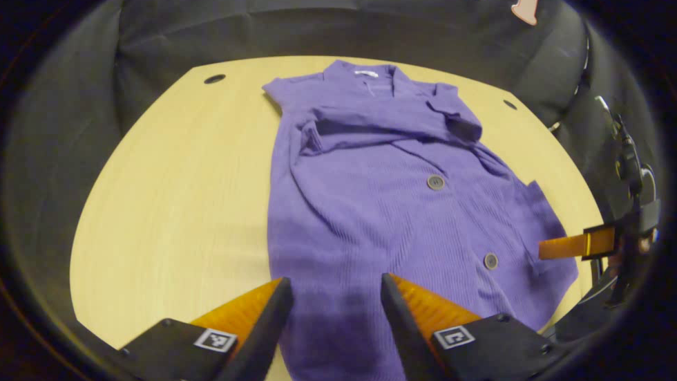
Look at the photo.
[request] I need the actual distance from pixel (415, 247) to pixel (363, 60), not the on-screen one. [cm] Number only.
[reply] 60.4
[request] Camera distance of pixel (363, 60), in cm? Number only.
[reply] 54.1
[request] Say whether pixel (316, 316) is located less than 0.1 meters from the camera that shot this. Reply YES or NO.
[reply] NO
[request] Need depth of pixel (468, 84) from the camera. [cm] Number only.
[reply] 53.9
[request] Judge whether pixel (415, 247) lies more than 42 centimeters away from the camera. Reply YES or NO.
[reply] NO
